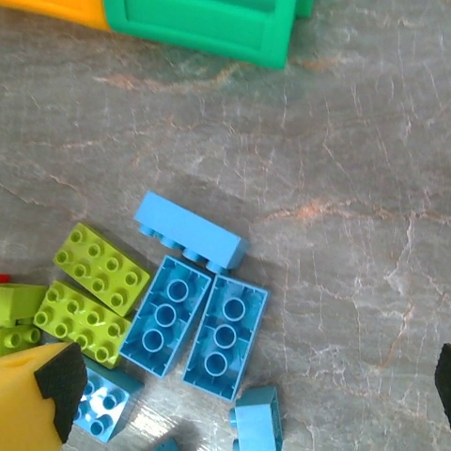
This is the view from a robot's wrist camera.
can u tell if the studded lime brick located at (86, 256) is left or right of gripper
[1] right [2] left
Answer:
2
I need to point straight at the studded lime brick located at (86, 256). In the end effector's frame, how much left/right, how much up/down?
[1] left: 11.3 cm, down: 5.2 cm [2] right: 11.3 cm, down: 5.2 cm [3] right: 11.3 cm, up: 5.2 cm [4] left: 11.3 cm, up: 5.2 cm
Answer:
1
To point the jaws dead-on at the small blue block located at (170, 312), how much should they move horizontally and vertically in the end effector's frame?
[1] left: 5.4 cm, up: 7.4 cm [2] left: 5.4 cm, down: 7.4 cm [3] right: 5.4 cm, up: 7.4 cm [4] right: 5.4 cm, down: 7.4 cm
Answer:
2
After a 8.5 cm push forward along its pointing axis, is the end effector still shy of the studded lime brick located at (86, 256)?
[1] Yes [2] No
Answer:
1
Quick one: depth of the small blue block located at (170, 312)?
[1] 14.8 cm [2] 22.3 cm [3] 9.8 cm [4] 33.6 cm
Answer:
2
